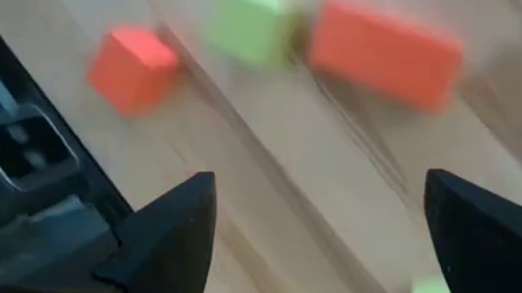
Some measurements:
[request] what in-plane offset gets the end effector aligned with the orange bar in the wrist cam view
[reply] The gripper is lined up with the orange bar once it moves 3.2 cm right and 1.2 cm up.
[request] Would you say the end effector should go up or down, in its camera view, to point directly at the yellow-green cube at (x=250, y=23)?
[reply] In the wrist camera image, pointing straight at the yellow-green cube at (x=250, y=23) requires the gripper to move up.
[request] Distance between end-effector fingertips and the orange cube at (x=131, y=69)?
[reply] The distance from the fingertips to the orange cube at (x=131, y=69) is 14.2 cm.
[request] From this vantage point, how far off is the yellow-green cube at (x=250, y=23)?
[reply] In camera coordinates, the yellow-green cube at (x=250, y=23) has a depth of 19.2 cm.
